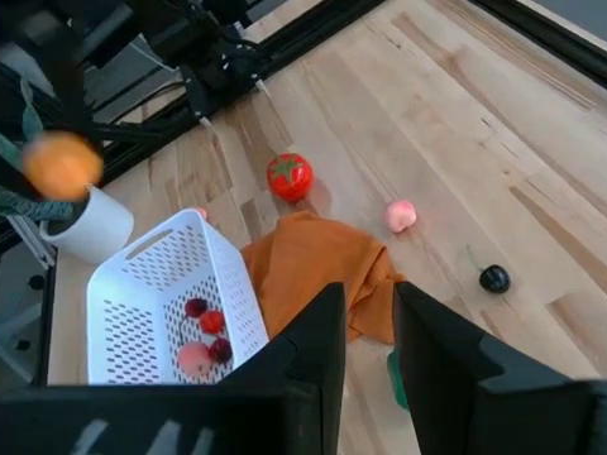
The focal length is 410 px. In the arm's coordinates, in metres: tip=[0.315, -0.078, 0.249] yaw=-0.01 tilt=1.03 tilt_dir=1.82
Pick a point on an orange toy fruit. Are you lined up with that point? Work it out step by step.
Orange toy fruit: pixel (61, 161)
Where the gripper would land if lowered vertically: (485, 436)
Error right in the image ~ -0.202 m
Error up in the image ~ 0.133 m
Image right, in the arm's axes = (cos(yaw), sin(yaw)) = (cos(-0.01), sin(-0.01)) = (1.000, -0.010)
Image up, in the arm's axes = (-sin(yaw), cos(yaw)) = (0.010, 1.000)
Move = error right * image right + error up * image up = -0.202 * (1.000, -0.010) + 0.133 * (0.010, 1.000) = (-0.201, 0.135) m
Target = tip + move = (0.315, -0.078) + (-0.201, 0.135) = (0.114, 0.057) m
Length of the move = sqrt((-0.201)**2 + 0.135**2) = 0.242 m
Lined up (within 0.02 m)? 0.242 >= 0.02, so no
